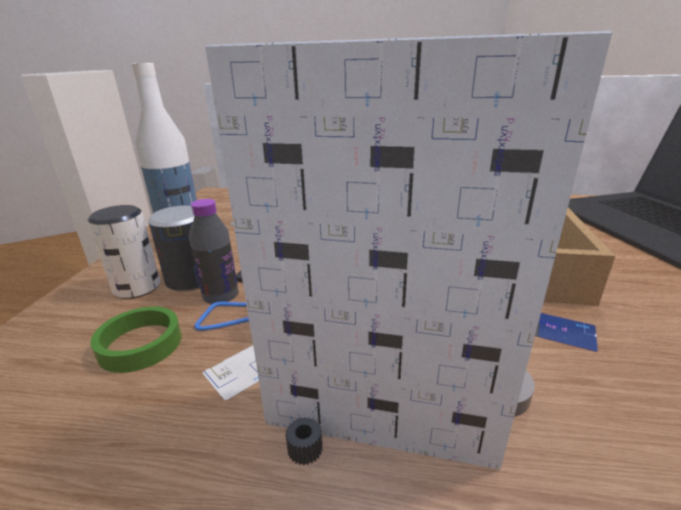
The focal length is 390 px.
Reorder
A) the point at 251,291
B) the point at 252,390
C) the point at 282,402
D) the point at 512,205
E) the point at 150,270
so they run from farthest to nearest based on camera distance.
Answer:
the point at 150,270 > the point at 252,390 > the point at 282,402 > the point at 251,291 > the point at 512,205

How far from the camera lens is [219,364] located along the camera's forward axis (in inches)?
17.20

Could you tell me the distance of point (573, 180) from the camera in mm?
209

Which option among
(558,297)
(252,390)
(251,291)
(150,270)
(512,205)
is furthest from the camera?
(150,270)

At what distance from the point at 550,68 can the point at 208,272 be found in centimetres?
44.7

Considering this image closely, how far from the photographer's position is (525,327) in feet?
0.84

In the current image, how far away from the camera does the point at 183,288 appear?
569mm

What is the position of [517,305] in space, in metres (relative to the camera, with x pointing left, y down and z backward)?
(-0.113, 0.032, -0.250)

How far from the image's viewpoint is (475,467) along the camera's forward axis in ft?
1.06

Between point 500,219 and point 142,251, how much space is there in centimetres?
48.7

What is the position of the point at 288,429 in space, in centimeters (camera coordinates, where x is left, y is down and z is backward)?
(4.4, 14.9, -33.3)

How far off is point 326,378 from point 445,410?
9.7 centimetres

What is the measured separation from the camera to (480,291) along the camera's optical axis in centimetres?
25.1

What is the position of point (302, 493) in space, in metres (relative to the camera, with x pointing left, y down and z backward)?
(0.030, 0.187, -0.307)

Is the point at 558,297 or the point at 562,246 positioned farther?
the point at 562,246

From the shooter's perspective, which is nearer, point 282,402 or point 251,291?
point 251,291

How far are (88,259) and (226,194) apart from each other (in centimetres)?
91.7

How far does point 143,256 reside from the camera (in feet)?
1.80

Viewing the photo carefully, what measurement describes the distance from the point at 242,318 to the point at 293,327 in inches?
9.16

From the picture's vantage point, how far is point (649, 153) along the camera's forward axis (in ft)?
3.18

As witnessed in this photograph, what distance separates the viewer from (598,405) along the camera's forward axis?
0.38m

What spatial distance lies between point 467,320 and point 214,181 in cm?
257.9

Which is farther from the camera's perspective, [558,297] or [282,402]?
[558,297]
